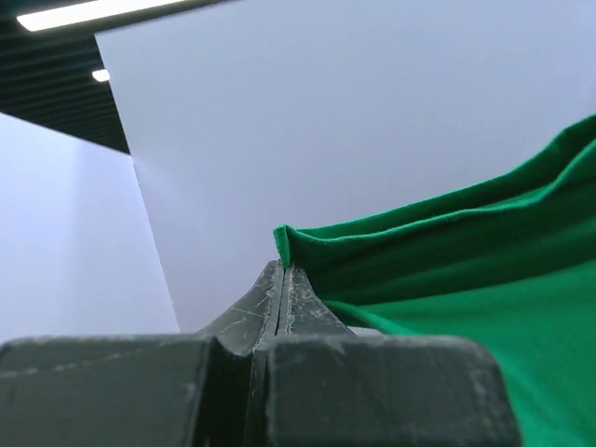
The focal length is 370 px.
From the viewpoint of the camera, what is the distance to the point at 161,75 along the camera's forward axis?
3.051ft

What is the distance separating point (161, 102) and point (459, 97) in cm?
74.1

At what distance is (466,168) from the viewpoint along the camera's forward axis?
0.863 meters

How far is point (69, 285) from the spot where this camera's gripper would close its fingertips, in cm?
63.8

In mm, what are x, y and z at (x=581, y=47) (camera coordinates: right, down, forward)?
(663, -429, 852)

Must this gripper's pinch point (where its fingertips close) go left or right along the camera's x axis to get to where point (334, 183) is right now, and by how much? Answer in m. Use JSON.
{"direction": "right", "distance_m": 0.089}

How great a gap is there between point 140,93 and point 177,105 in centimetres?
10.7

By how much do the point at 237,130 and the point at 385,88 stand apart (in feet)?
1.231

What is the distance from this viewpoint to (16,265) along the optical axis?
553 mm

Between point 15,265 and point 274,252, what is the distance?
511mm

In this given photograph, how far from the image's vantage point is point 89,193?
75.4 centimetres

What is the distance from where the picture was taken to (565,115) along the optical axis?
85.0 centimetres

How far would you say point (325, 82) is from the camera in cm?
89.2

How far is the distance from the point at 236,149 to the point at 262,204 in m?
0.154

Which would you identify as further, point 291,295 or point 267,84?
point 267,84

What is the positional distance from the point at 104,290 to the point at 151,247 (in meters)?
0.210

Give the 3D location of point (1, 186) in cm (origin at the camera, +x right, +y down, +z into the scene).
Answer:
(-46.9, -6.6, 56.4)

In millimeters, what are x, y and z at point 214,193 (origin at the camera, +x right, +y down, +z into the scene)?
(-217, -90, 920)

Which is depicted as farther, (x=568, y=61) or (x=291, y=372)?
(x=568, y=61)

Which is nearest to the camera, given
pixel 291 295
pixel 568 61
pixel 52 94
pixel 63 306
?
pixel 291 295

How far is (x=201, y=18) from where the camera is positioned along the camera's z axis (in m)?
0.917

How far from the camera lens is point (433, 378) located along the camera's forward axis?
3.1 cm

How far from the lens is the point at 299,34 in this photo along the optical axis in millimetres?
896

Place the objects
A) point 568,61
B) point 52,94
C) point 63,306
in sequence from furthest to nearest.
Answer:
1. point 52,94
2. point 568,61
3. point 63,306

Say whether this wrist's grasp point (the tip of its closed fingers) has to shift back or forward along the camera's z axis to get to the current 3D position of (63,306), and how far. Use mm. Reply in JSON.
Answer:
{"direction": "forward", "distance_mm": 465}

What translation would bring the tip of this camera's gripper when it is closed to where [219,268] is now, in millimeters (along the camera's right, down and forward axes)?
(-198, 84, 766)
